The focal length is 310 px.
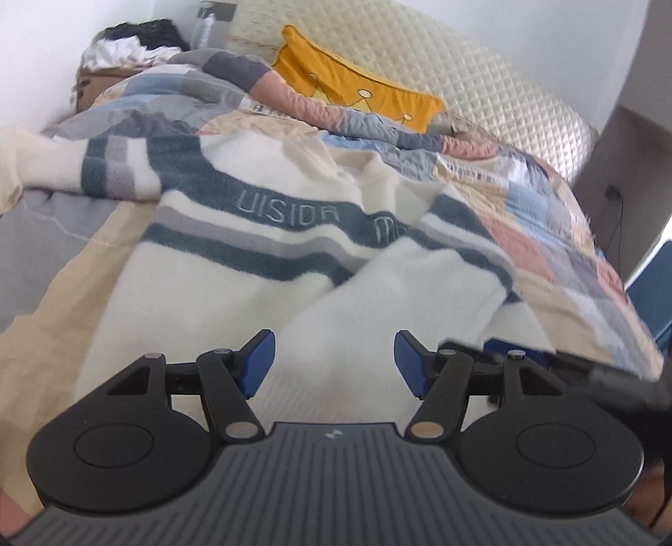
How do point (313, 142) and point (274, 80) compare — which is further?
point (274, 80)

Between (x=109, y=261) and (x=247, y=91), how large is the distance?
63.8cm

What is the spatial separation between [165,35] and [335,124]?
1.01m

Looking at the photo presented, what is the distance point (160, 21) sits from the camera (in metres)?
0.97

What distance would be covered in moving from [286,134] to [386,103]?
523mm

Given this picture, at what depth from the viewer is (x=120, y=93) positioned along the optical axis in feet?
1.99

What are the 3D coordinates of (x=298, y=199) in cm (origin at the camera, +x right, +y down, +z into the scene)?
(-5.3, -9.2, 44.1)

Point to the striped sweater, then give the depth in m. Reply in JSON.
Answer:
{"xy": [294, 235], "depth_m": 0.360}

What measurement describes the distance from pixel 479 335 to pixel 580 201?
5.638 feet

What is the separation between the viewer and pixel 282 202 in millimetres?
423

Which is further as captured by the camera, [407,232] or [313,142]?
[313,142]

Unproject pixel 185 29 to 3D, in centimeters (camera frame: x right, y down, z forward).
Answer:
(-72.1, -112.6, 107.2)

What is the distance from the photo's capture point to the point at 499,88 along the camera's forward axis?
3.602 ft

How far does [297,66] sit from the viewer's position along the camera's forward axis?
94.9 cm

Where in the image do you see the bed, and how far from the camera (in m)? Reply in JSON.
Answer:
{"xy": [559, 252], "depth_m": 0.747}

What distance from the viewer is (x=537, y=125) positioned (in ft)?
3.86

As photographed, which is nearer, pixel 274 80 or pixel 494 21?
pixel 274 80

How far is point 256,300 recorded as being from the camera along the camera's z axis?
26.8 cm

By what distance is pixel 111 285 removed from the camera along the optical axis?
0.23 m
